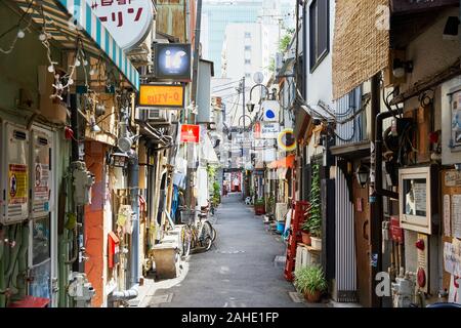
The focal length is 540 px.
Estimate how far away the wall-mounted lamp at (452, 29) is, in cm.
554.3
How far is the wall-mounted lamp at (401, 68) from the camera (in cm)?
709.8
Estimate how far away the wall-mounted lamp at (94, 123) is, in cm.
829.7
